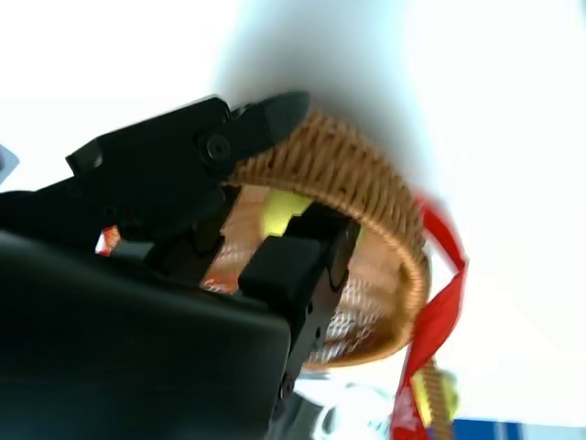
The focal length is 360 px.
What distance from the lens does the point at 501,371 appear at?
0.46 metres

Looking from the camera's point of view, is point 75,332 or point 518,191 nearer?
point 75,332

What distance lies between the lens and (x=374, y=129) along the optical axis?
222 mm

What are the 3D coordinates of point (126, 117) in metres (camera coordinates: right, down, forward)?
(-0.123, -0.077, 0.262)

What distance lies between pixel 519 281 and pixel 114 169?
32.8 centimetres

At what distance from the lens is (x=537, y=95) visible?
18.3cm

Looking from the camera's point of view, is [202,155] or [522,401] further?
[522,401]

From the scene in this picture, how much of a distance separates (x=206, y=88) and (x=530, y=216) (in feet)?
0.76

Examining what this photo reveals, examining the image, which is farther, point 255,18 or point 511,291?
point 511,291

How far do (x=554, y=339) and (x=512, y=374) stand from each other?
0.391 feet

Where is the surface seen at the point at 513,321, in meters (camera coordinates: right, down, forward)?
(0.216, 0.098, 0.356)

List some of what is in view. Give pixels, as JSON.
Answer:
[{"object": "yellow-green apple", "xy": [281, 209]}]

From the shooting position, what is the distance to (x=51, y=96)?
10.22 inches

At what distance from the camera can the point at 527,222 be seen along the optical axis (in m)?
0.25

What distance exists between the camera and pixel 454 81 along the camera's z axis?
7.40 inches

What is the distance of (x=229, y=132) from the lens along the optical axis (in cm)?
9.0

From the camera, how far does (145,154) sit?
7.8 centimetres
